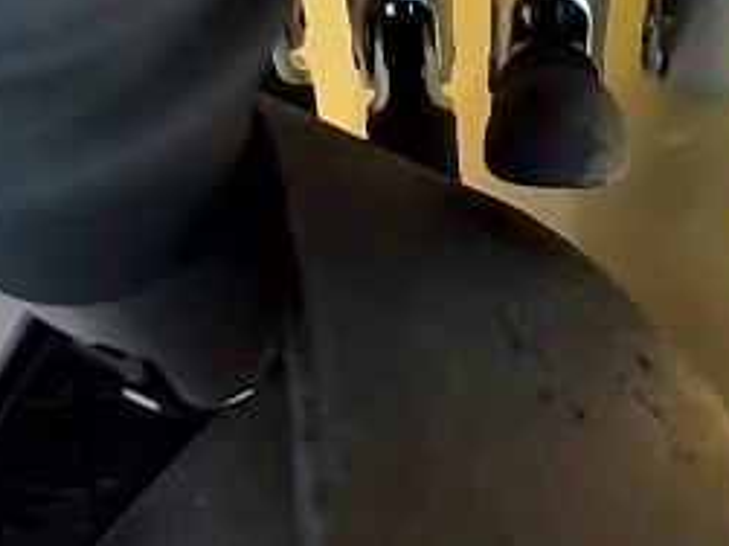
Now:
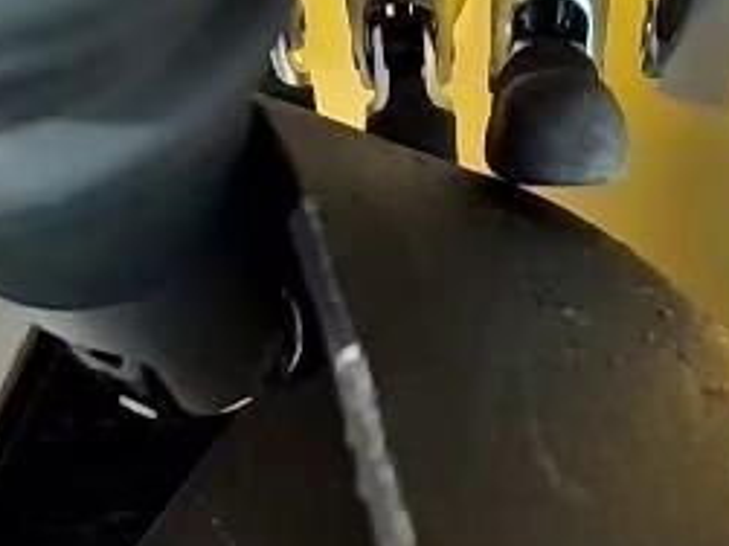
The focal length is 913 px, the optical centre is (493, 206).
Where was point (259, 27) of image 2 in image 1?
on the gripper
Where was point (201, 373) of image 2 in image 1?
on the gripper
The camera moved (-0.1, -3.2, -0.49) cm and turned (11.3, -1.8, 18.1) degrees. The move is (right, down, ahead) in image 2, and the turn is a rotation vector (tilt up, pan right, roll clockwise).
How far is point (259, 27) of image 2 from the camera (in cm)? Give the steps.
In image 1: it moves with the camera, so can't triangulate
Estimated depth ≈ 6.8 cm
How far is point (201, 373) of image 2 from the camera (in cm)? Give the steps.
In image 1: it moves with the camera, so can't triangulate
Estimated depth ≈ 9.0 cm
